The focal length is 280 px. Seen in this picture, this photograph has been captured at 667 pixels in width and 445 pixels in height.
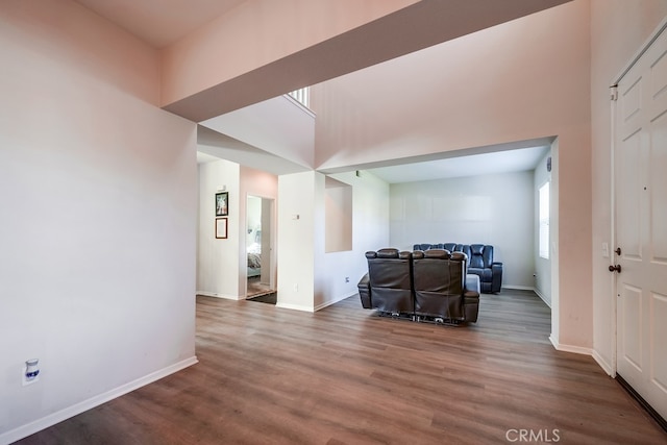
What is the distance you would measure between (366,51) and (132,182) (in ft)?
6.78

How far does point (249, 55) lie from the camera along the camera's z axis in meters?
1.88

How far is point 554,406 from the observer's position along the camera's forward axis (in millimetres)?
1979

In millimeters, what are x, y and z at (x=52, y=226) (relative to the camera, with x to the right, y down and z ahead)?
(-1875, 28, 1843)

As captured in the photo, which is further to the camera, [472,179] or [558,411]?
[472,179]

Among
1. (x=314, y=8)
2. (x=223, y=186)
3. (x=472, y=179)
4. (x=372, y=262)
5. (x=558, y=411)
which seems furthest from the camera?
(x=472, y=179)

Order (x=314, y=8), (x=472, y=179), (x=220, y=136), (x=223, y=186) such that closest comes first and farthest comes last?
1. (x=314, y=8)
2. (x=220, y=136)
3. (x=223, y=186)
4. (x=472, y=179)

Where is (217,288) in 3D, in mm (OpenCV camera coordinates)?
(-2462, 1391, 5848)

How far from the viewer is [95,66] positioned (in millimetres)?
2078

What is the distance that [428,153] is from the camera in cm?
367

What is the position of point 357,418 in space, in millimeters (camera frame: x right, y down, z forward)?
(165, 1323, 1864)

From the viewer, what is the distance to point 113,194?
2145 mm

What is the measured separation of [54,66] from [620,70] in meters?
4.31

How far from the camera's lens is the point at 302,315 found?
14.4 feet

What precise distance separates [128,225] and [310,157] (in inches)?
115

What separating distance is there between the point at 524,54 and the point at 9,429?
216 inches

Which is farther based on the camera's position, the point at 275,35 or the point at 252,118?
the point at 252,118

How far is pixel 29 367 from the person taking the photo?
1.73 metres

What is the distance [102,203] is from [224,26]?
63.4 inches

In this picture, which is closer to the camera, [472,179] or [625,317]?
[625,317]

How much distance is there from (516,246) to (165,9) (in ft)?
24.9

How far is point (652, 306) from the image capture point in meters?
1.90

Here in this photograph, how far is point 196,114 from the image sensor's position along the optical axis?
2.58 meters
